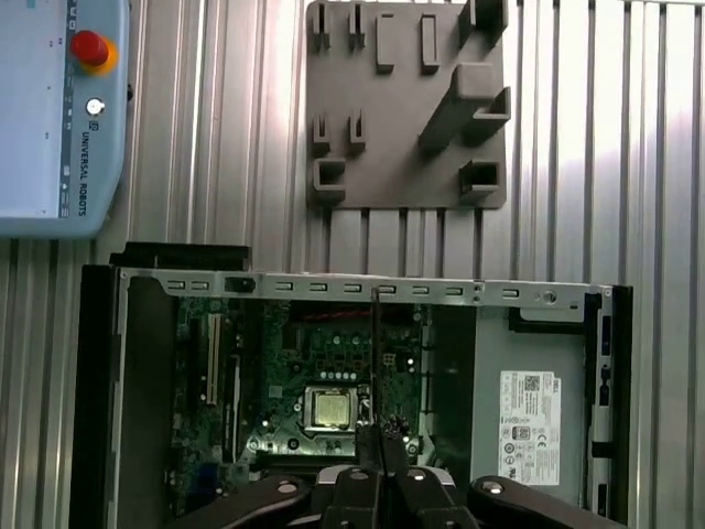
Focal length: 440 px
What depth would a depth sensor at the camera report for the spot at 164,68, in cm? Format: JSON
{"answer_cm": 45.1}
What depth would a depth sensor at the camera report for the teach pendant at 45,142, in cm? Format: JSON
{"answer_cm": 41.2}
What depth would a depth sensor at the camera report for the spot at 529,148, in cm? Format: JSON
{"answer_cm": 46.3}
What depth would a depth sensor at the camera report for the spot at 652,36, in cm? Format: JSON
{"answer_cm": 47.3}
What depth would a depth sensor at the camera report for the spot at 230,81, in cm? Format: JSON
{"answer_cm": 45.3}
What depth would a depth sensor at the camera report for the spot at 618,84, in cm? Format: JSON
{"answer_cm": 47.0}
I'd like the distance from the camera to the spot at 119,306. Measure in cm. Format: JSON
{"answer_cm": 28.0}
